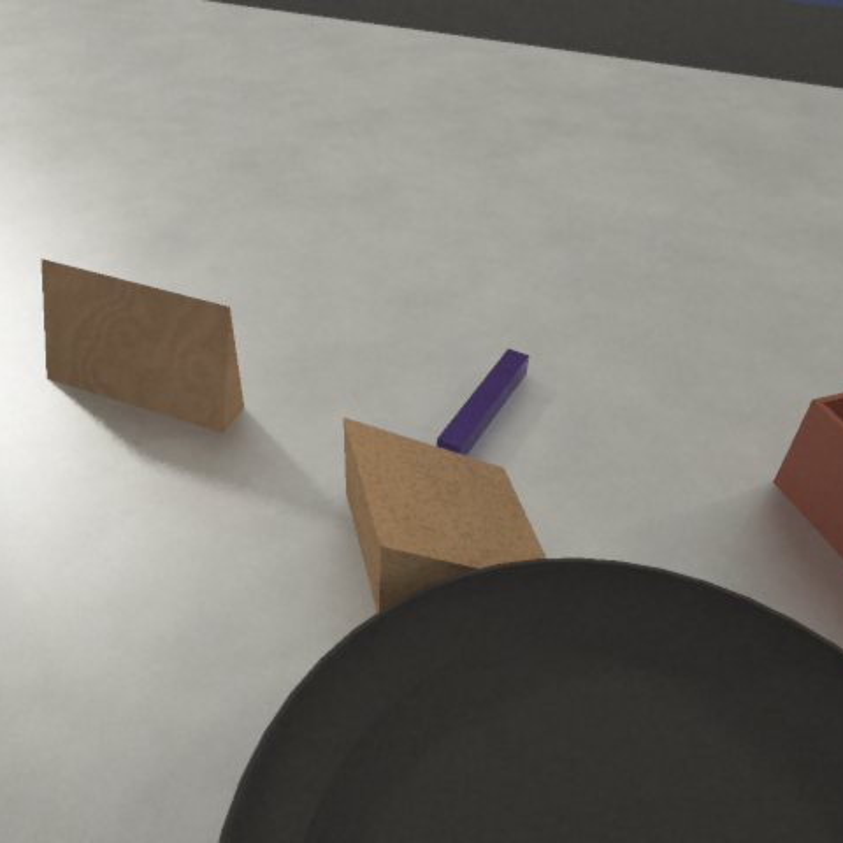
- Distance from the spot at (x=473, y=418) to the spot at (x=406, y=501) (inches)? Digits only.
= 3
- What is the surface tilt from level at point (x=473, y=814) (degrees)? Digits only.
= 0
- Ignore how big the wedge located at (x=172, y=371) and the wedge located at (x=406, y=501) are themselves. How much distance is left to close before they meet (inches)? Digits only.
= 2
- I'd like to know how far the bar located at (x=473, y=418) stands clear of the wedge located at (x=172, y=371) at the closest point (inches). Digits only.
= 3
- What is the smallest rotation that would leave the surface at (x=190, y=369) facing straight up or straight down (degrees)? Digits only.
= 71
